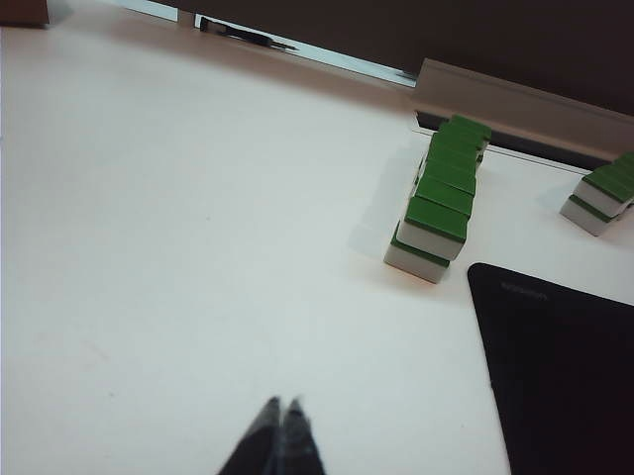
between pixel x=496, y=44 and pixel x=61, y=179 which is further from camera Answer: Pixel x=496, y=44
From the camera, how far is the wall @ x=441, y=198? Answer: 33.5 cm
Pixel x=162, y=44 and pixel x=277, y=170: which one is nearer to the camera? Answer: Pixel x=277, y=170
